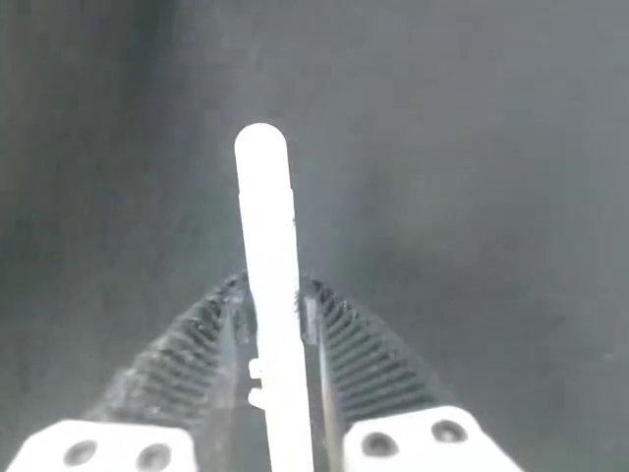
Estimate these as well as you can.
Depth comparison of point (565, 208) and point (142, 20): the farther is point (565, 208).
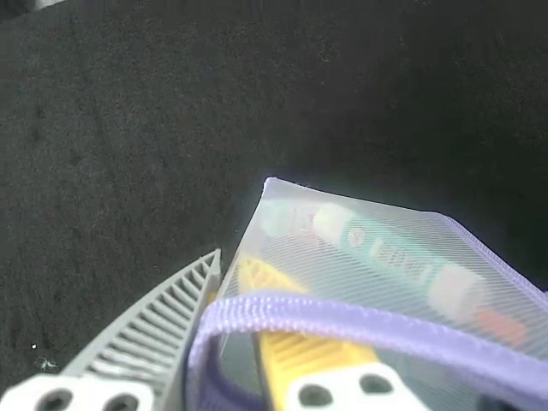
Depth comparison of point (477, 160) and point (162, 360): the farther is point (477, 160).
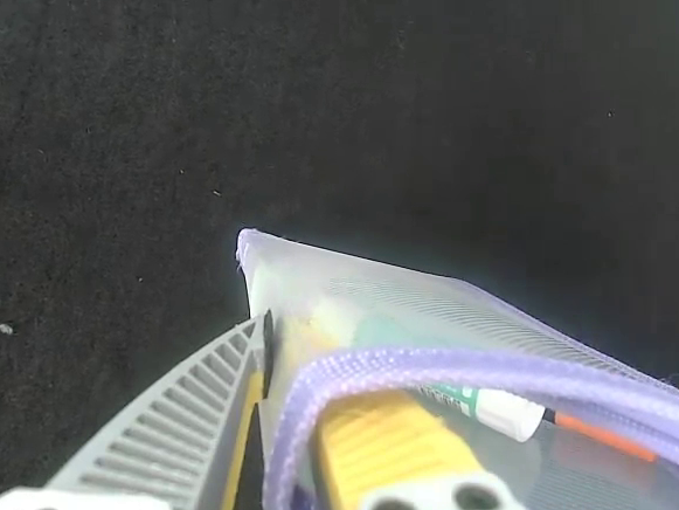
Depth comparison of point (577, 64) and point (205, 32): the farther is point (577, 64).
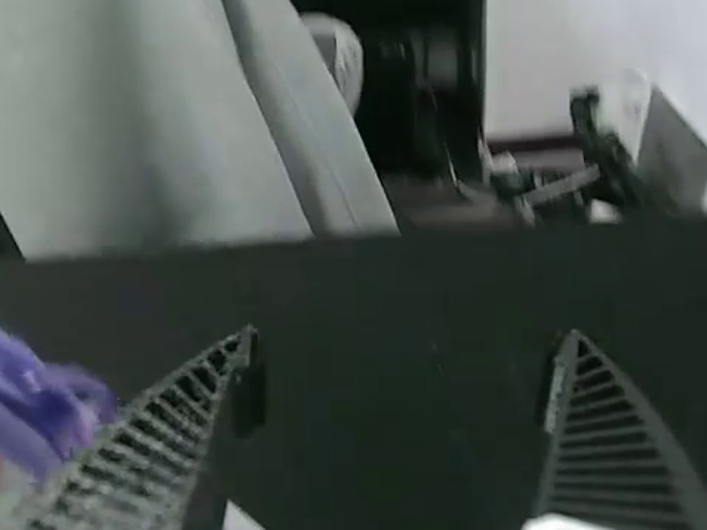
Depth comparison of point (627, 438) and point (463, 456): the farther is point (463, 456).
